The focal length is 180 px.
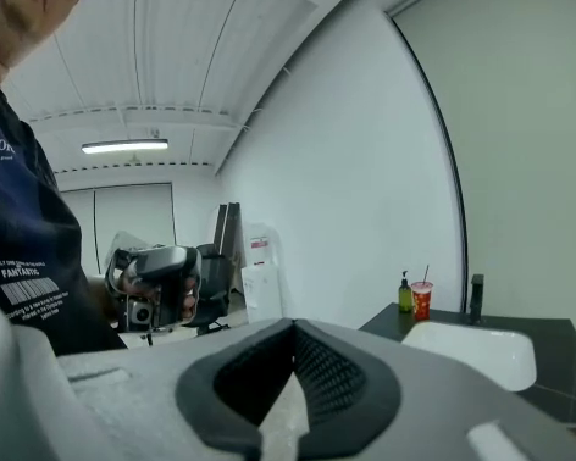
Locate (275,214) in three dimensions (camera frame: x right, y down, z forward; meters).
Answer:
(-0.130, -0.167, 1.846)

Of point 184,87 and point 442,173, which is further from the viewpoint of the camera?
point 184,87

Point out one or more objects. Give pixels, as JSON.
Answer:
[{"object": "basin", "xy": [476, 353]}]

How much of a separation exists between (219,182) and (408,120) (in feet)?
12.61

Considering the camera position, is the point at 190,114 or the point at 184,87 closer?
the point at 184,87

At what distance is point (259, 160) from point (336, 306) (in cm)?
174.1

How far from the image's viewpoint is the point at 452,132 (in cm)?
61.3

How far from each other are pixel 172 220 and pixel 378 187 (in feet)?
12.63

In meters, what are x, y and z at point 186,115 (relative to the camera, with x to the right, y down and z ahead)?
(-1.281, -1.426, 1.908)

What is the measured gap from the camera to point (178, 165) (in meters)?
3.44

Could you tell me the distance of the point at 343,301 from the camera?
1172 millimetres

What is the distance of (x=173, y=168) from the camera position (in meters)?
3.40

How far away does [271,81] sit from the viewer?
1.48 metres

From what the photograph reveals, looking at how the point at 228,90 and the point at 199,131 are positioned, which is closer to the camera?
the point at 228,90

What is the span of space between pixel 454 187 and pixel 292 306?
1.63 metres

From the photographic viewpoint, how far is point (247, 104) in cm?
185.7

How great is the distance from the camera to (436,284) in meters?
0.67

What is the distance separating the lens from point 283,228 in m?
1.73
